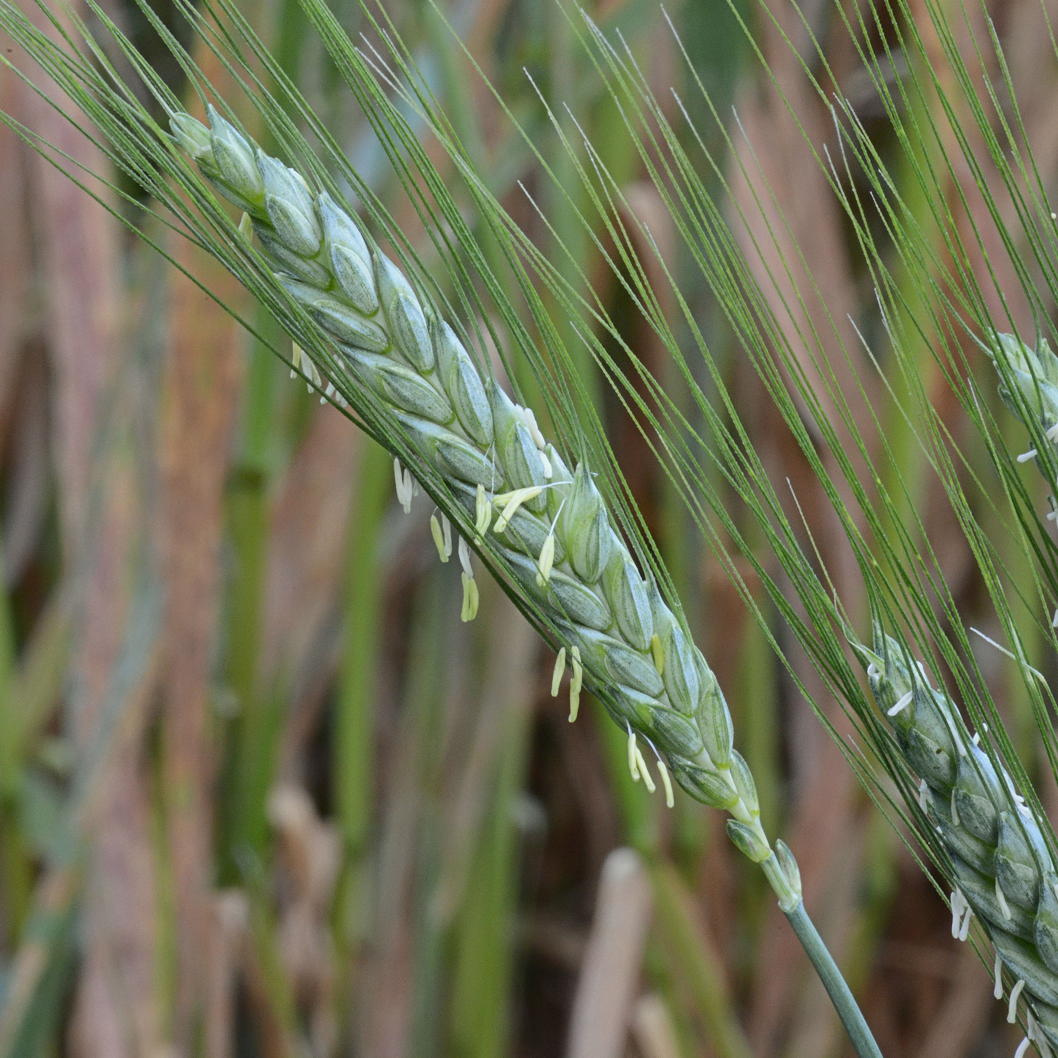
From where this photo was taken, how far away is the green husk @ x=494, y=479, in cm? Return JSON.

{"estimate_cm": 18.9}

quick q: the point at x=539, y=557 under 30 centimeters from the cam? Return JSON.

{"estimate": true}

Under 9.2 centimeters from the camera, the point at x=541, y=439? Return JSON.

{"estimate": false}

